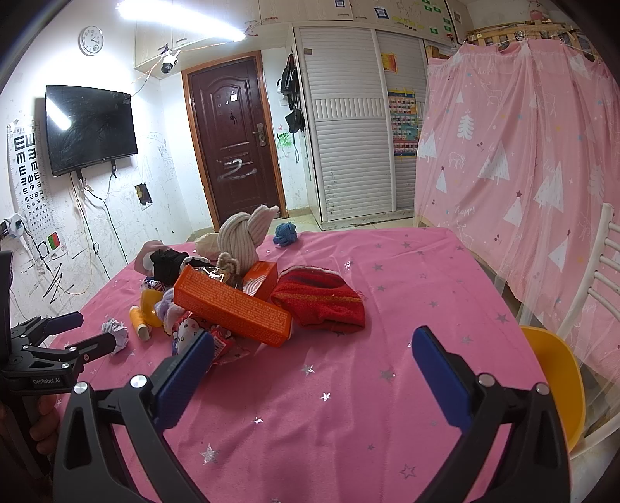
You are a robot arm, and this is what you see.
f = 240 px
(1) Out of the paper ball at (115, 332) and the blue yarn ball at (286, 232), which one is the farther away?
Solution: The blue yarn ball
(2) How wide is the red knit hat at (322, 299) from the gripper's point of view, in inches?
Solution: 3.0 in
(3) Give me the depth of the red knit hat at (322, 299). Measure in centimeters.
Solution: 18.9 cm
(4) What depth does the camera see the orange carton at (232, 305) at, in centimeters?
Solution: 15.8 cm
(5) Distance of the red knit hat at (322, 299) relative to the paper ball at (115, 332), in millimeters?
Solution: 202 mm
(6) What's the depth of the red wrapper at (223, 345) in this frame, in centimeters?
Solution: 15.3 cm
